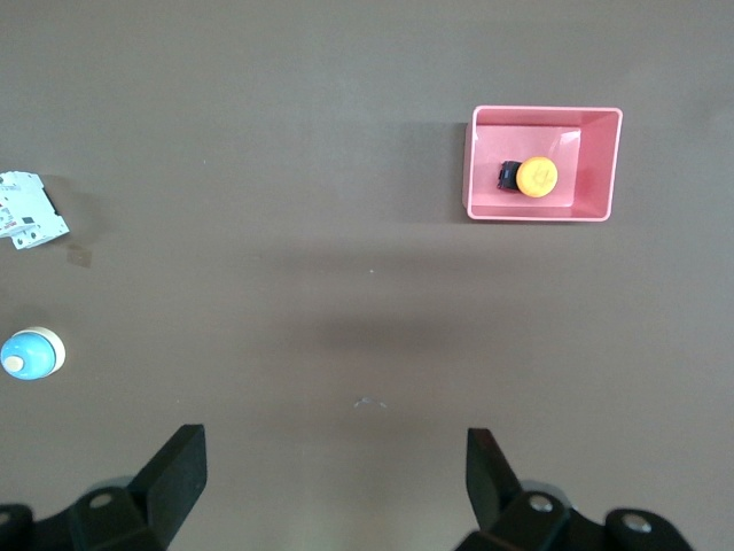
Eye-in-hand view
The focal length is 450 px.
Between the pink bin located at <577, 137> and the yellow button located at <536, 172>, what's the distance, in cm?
Around 11.5 cm

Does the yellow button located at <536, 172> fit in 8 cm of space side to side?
Yes

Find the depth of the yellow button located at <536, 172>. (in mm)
Around 427 mm

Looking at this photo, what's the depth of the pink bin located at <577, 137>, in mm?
Around 496 mm

